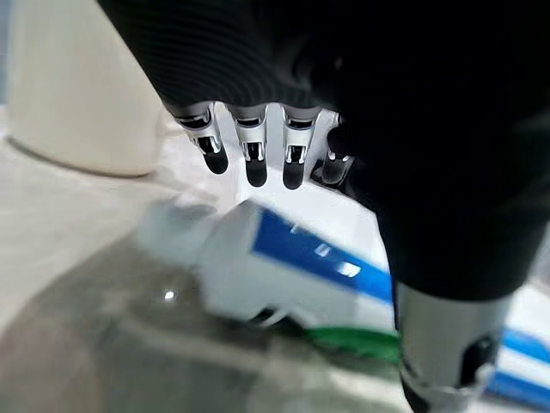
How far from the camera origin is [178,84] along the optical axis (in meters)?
0.080

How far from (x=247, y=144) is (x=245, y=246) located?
0.207ft

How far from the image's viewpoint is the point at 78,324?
0.394ft

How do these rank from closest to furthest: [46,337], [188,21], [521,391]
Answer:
[188,21] < [46,337] < [521,391]

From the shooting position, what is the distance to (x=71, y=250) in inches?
5.77

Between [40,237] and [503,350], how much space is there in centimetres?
27.2

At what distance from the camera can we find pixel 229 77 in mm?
73

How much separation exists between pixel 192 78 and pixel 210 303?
0.352ft

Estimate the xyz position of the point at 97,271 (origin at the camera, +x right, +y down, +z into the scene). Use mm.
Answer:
(-96, 25, 143)

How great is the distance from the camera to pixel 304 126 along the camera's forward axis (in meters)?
0.137

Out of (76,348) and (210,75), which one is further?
(76,348)

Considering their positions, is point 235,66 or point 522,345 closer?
point 235,66

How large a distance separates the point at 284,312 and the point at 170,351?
57mm

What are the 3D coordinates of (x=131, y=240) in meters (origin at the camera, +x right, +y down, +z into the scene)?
(-0.092, 0.011, 0.168)

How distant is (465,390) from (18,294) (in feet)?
0.570

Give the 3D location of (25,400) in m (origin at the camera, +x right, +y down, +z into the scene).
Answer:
(-0.096, 0.067, 0.100)

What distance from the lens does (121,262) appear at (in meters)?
0.152

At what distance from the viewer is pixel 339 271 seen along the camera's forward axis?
0.448ft

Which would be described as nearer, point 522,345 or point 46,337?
point 46,337

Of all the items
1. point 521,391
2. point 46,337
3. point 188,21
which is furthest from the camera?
point 521,391

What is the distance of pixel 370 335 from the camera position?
0.474 ft

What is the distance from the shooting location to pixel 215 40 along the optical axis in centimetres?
6.2

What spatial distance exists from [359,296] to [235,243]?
0.228 ft
